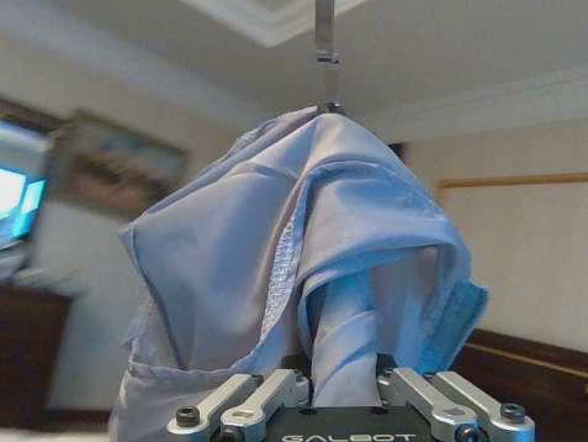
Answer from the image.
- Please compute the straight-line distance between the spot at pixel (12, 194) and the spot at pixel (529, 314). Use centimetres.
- 296.1cm
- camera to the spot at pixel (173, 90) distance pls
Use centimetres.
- 351.2cm
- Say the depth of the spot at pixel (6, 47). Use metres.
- 2.966m
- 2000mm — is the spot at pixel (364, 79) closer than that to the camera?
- no
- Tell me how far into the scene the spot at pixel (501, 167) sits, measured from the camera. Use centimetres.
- 263.6cm
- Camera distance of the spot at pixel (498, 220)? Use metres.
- 2.546m
